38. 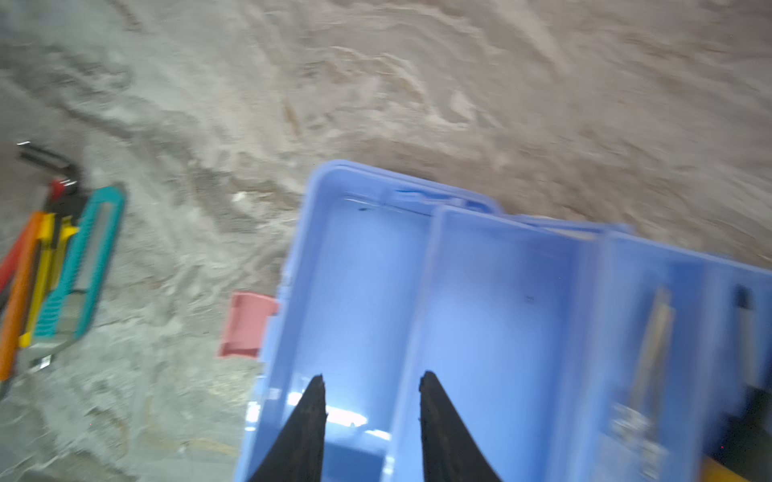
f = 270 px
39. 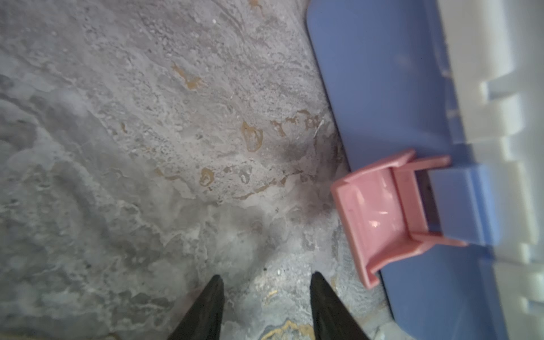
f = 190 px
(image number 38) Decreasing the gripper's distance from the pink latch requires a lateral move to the left.
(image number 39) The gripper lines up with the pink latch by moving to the right.
